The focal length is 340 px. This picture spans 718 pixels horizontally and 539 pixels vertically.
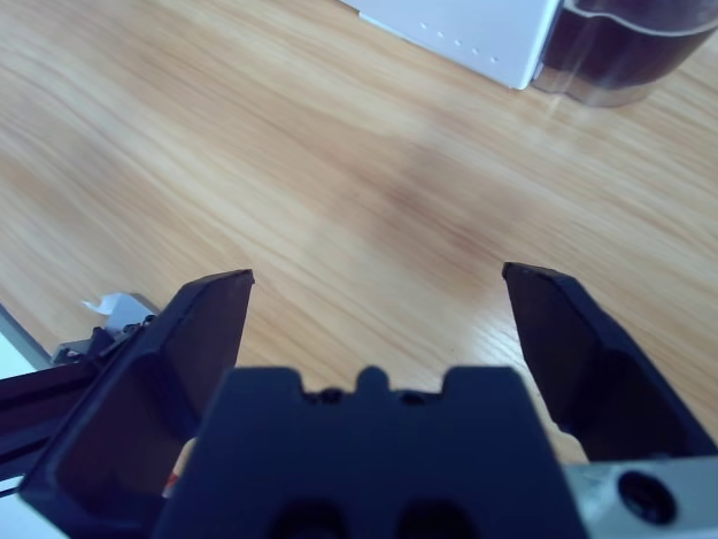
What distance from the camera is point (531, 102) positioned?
8.48 inches

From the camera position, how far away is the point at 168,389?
0.252 ft

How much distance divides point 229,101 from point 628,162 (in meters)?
0.28

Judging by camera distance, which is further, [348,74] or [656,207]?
[348,74]

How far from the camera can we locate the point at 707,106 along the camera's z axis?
7.42 inches

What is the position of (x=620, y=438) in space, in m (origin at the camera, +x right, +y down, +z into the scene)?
(0.056, 0.036, 0.069)

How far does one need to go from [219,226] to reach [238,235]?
1.8cm

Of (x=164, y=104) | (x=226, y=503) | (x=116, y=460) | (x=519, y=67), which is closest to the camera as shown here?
(x=226, y=503)

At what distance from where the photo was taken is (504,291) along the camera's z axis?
217mm

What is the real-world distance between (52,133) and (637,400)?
0.46m

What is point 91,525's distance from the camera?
0.05 meters

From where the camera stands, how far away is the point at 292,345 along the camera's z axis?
25.6cm

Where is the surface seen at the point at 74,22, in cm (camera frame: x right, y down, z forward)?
(-26.4, -22.9, 32.3)

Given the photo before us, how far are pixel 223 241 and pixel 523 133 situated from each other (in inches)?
8.93

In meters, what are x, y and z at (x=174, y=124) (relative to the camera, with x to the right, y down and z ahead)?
(-0.150, -0.117, 0.288)

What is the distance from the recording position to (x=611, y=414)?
0.235 ft

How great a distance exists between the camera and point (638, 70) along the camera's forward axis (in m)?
0.17

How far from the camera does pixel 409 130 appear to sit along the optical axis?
0.24m

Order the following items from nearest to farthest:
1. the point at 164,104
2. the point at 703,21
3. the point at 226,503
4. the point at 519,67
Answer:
the point at 226,503
the point at 703,21
the point at 519,67
the point at 164,104

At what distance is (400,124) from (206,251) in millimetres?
176

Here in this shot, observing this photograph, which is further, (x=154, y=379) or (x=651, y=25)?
(x=651, y=25)

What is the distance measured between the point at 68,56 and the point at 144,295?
237 mm

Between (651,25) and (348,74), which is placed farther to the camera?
(348,74)
